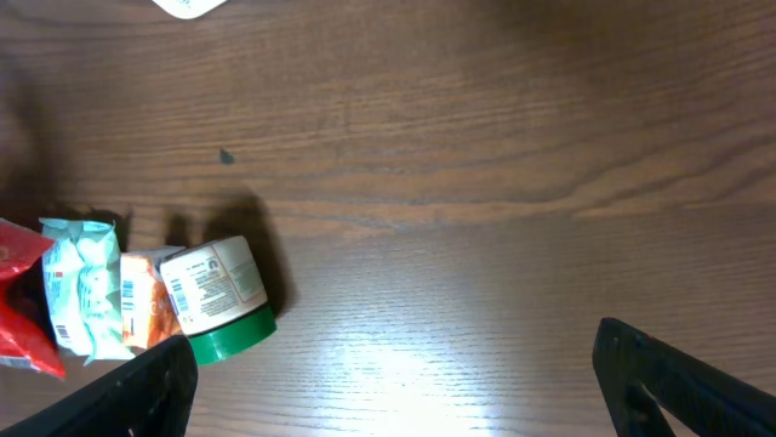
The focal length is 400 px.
camera depth of the red snack bag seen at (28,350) - 34 centimetres.
sideways move to the pale green packet seen at (81,272) - Left by 27 centimetres.
the pale green packet seen at (81,272) offset from fingertips along pointing direction - 22 centimetres.
